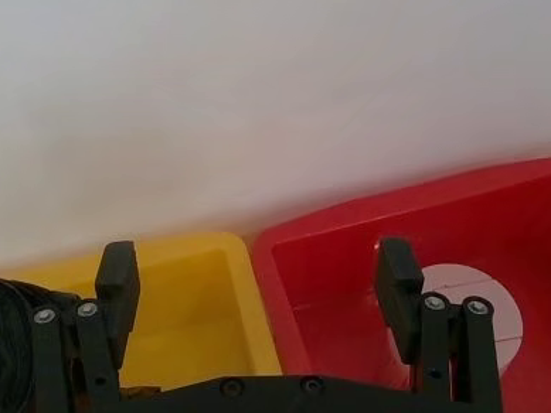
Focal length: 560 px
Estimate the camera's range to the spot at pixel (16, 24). 7 inches or so.
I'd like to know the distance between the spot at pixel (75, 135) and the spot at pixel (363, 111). roughly 5 inches
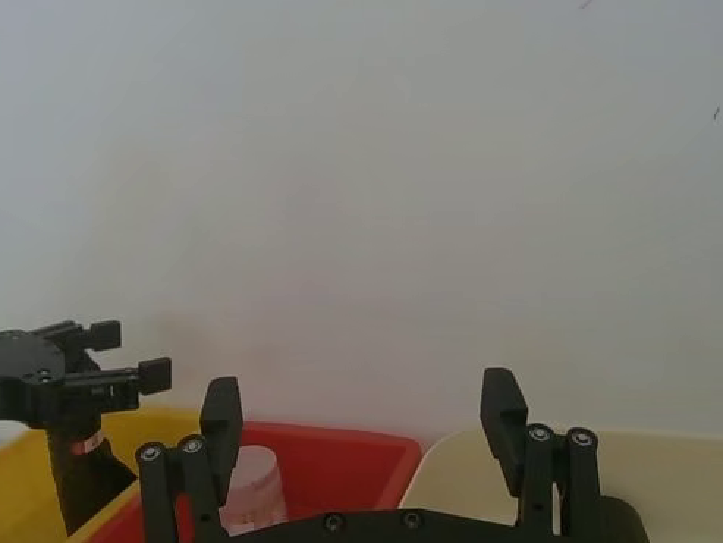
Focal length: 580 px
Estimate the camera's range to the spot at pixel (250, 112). 17 inches or so.
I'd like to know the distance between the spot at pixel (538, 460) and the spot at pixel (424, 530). roughly 2 inches
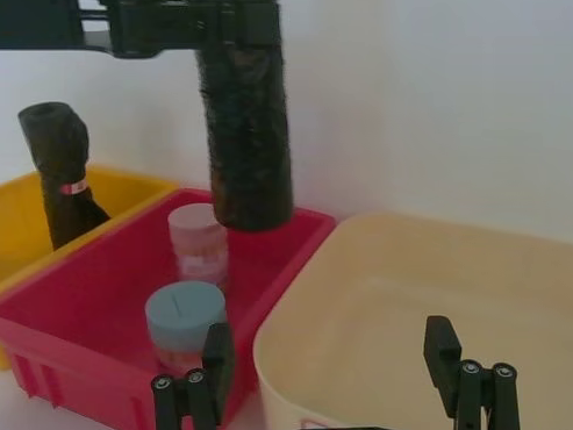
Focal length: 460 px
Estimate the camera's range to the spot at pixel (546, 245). 15 inches or so.
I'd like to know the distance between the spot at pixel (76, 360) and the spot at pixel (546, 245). roughly 15 inches
